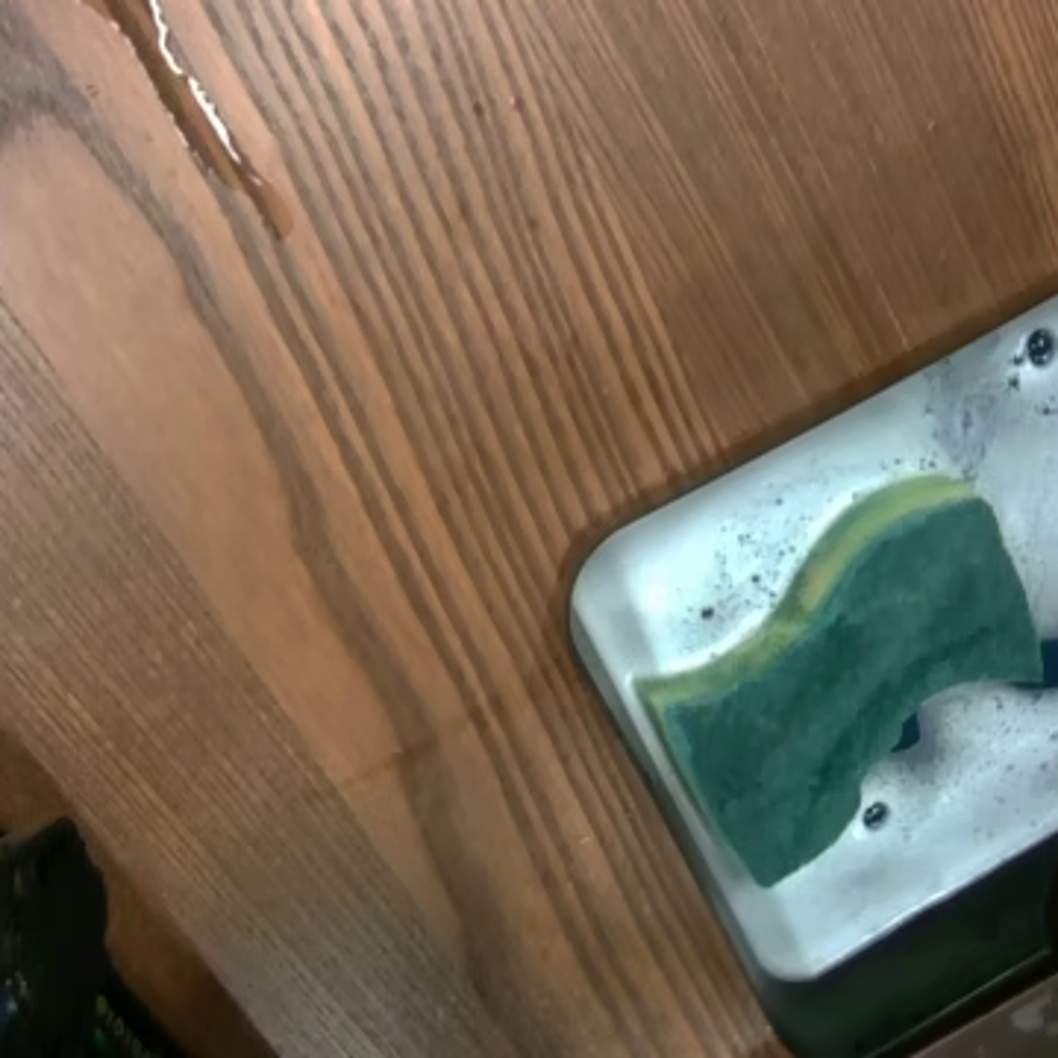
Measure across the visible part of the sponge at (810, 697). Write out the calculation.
Real size: about 11.2 cm
Opposite edges: (688, 793), (1003, 548)
Apparent size = sqrt((1003 - 688)^2 + (793 - 548)^2) = 399 px
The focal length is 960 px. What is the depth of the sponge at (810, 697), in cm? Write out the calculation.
Distance from the camera = focal length * real size / apparent size = 960 * 11.2 / 399 = 26.9 cm
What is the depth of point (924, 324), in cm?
28.8
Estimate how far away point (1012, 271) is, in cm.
29.0
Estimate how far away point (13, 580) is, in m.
0.25
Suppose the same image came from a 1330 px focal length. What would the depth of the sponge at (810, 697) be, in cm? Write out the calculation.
Distance from the camera = focal length * real size / apparent size = 1330 * 11.2 / 399 = 37.3 cm
